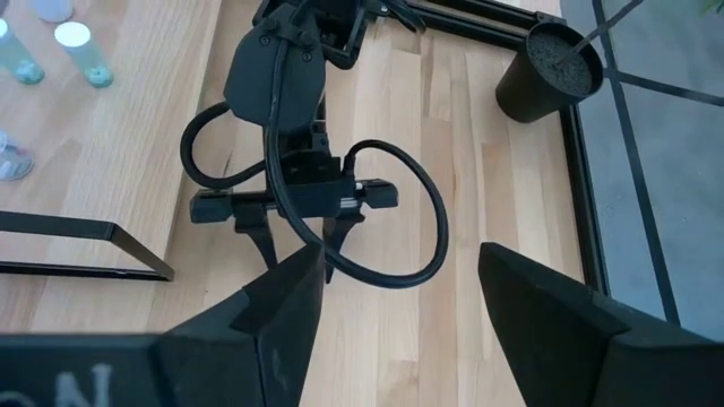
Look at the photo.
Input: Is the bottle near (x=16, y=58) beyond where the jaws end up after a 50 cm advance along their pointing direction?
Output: no
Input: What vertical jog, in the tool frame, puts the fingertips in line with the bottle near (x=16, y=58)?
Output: up by 6.3 cm
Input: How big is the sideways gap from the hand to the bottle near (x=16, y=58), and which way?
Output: left by 32.4 cm
